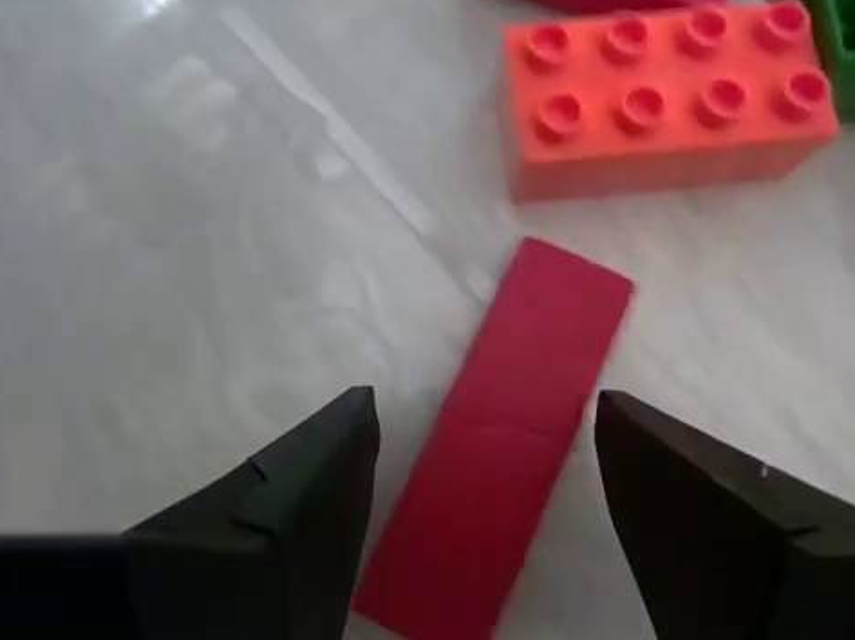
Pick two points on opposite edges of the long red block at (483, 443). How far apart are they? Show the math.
Real size ≈ 2.5 cm
Edge pixels: (434, 422), (557, 475)
Size in the image = √((557 − 434)² + (475 − 422)²) = 134 px
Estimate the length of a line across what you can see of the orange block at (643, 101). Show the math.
Real size ≈ 6.4 cm
Edge pixels: (505, 114), (827, 84)
Size in the image = √((827 − 505)² + (114 − 84)²) = 323 px
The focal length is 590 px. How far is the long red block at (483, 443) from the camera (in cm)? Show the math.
Depth = focal length × real size ÷ size in the image = 590 × 2.5 ÷ 134 = 11.0 cm
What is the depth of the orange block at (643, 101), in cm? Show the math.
Depth = focal length × real size ÷ size in the image = 590 × 6.4 ÷ 323 = 11.7 cm
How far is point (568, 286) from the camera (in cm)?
11.6
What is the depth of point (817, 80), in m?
0.116
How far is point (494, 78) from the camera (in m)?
0.144
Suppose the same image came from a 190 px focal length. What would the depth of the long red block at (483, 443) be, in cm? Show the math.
Depth = focal length × real size ÷ size in the image = 190 × 2.5 ÷ 134 = 3.5 cm
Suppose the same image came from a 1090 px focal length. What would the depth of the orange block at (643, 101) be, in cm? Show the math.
Depth = focal length × real size ÷ size in the image = 1090 × 6.4 ÷ 323 = 21.6 cm
